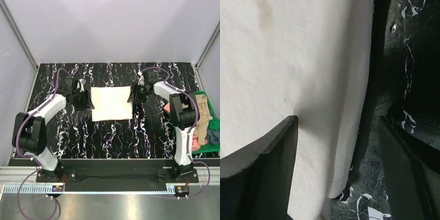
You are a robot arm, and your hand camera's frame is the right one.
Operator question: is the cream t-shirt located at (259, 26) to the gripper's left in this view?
Yes.

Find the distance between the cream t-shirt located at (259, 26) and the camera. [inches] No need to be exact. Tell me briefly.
Its depth is about 6 inches.

